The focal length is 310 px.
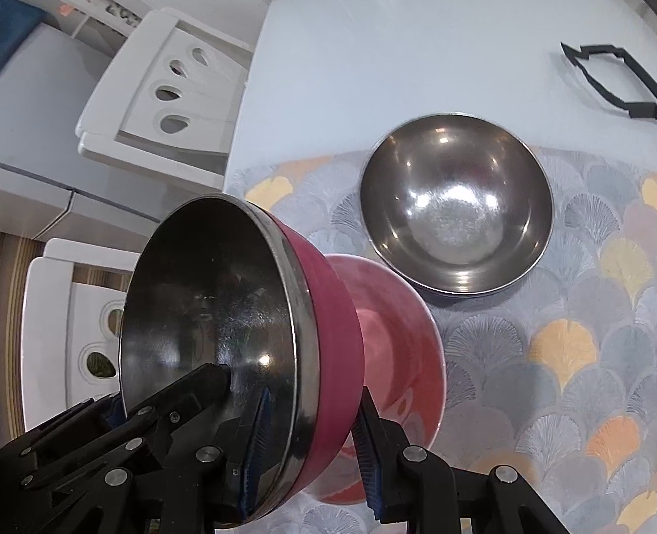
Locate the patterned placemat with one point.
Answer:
(576, 312)

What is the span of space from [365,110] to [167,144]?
0.287 m

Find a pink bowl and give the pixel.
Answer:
(401,342)

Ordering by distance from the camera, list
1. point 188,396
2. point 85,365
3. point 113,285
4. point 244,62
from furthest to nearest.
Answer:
point 244,62 > point 113,285 > point 85,365 > point 188,396

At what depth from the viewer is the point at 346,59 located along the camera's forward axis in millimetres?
318

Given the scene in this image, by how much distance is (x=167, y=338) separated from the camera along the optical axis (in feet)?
0.545

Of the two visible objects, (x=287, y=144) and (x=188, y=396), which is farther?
(x=287, y=144)

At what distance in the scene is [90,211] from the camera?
2.123 ft

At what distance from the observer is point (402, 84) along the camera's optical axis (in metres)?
0.275

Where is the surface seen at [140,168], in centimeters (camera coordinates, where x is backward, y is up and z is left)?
(-34.8, 14.5, 25.0)

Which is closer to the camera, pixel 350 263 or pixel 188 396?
pixel 188 396

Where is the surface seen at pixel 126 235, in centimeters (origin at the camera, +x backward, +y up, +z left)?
(-80.9, 12.1, 62.3)

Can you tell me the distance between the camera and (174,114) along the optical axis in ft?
1.292

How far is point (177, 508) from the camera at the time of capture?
0.045 m

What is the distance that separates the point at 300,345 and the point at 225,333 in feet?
0.323

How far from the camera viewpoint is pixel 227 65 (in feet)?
1.546

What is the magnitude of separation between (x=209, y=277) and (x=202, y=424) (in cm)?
8.5

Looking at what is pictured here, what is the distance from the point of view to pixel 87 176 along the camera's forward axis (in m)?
0.618

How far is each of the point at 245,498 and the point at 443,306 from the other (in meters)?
0.185
